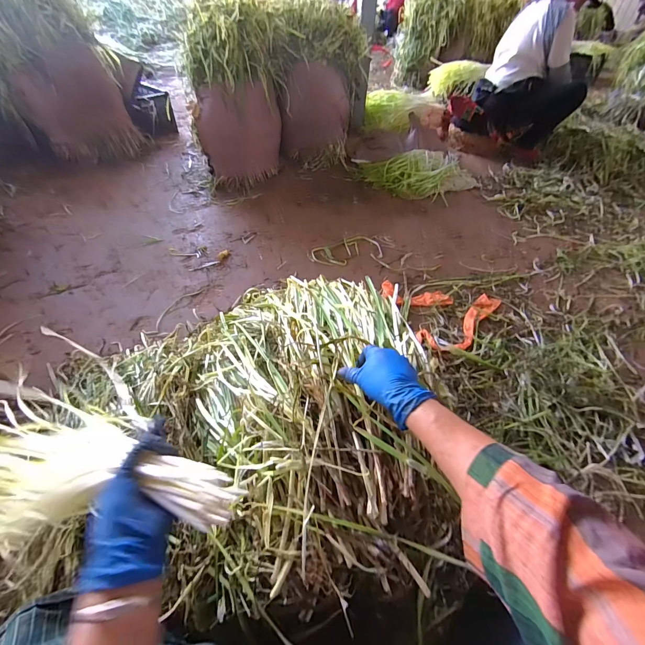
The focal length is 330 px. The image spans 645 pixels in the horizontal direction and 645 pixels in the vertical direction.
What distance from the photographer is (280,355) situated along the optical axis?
596 millimetres

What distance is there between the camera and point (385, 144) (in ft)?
6.961

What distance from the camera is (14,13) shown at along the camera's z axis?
4.682 feet

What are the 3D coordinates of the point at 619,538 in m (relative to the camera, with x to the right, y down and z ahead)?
(0.199, 0.145, 0.222)

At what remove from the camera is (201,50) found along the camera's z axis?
1375 millimetres

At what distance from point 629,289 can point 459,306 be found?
0.731 meters

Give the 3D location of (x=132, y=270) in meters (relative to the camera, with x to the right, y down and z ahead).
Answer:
(-0.739, -0.200, 1.289)

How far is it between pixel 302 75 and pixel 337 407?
176.0cm

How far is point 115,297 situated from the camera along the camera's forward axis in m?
1.191

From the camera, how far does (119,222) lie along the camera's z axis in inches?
59.48

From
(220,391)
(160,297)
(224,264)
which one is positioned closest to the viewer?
(220,391)

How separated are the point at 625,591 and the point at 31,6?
2.435 metres

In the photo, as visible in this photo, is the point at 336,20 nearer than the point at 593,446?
No

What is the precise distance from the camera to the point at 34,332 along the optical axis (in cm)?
107.1

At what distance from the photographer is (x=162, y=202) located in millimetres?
1638

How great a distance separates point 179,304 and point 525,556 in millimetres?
1163

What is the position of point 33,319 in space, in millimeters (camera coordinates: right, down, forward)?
(-968, -10, 1111)

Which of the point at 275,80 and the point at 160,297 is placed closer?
the point at 160,297

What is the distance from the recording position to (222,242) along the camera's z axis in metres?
1.433

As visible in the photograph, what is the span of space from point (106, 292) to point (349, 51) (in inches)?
65.99

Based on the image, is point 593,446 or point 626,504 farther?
point 593,446

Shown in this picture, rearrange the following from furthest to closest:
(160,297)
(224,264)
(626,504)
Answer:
(224,264) → (160,297) → (626,504)

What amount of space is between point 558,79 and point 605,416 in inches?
78.28
